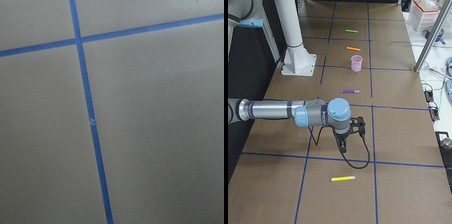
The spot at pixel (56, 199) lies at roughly 40.0 cm from the camera.
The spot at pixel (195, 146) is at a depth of 41.8 cm.
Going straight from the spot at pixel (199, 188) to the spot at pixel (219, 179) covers 3.5 cm.
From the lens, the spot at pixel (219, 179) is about 41.8 cm away.
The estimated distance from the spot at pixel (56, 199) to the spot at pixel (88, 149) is 10.0 cm.
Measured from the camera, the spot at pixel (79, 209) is 40.2 cm away.
